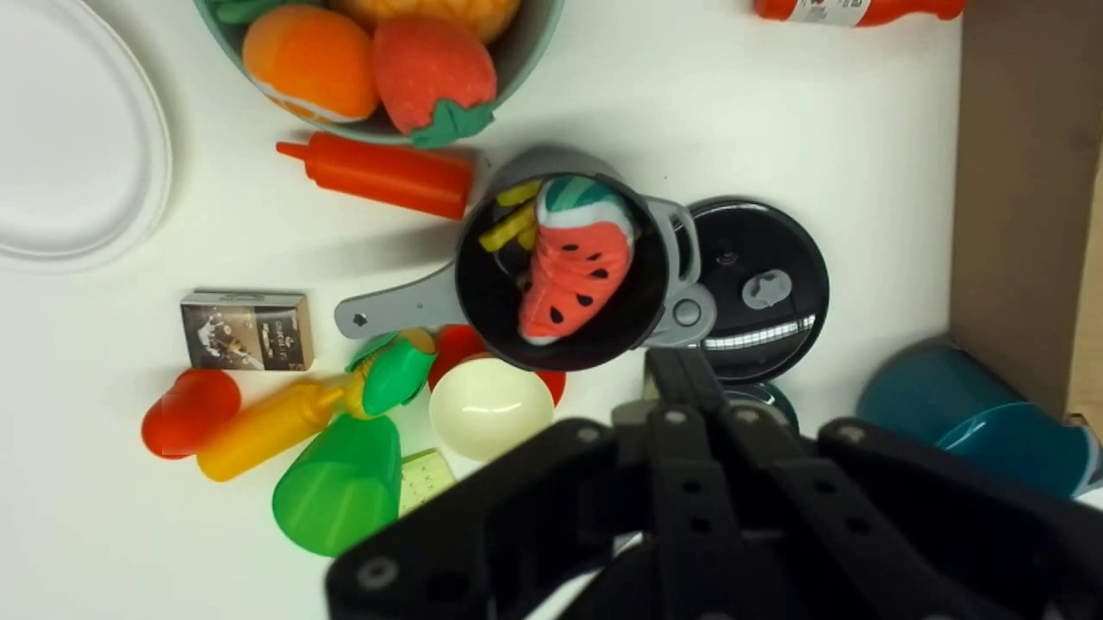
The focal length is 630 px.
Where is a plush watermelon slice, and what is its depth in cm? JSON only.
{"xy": [576, 275], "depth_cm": 35.1}
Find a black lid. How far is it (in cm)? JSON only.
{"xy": [768, 240], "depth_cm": 39.7}
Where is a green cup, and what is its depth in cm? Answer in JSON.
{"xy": [340, 491], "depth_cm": 44.4}
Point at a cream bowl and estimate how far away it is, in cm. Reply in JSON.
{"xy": [492, 405], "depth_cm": 43.7}
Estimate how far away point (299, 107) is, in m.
0.274
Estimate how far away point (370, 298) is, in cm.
34.7
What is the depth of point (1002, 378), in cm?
38.8
